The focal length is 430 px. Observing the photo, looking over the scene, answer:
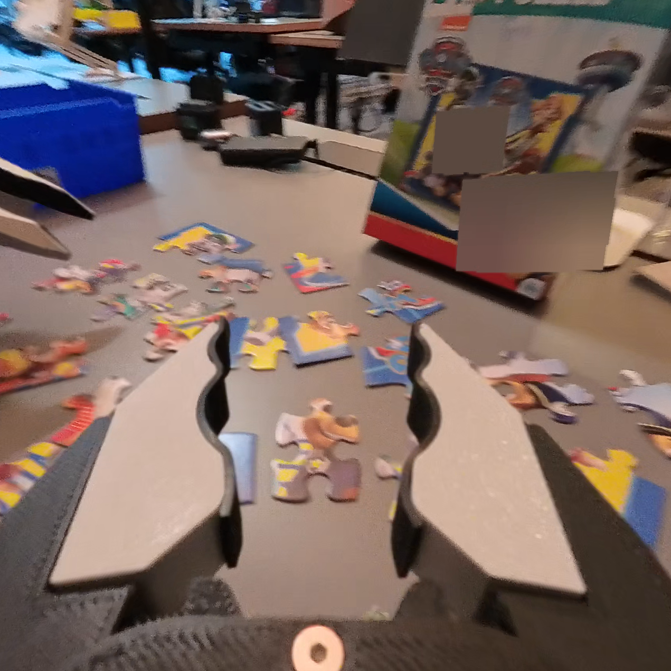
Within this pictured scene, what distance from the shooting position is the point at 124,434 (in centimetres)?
8.3

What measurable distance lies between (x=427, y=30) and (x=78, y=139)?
40.8cm

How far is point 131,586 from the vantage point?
58mm

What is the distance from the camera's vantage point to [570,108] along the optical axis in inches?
12.43

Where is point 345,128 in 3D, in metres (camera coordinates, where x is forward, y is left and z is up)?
(3.485, -0.053, 1.610)

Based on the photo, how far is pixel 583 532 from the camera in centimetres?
6.8

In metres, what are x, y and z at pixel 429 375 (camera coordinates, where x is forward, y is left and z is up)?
(0.105, -0.022, -0.011)

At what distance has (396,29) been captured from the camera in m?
0.454

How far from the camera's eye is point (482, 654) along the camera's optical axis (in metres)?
0.048

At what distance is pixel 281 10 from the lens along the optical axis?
9.894 ft

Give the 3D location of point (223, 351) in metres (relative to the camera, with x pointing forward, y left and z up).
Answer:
(0.123, 0.034, -0.006)

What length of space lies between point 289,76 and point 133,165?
8.645 feet

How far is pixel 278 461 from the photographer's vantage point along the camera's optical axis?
0.229 meters

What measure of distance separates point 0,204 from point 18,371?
4.84 inches

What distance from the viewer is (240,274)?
393 mm

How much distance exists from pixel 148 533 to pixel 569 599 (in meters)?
0.063
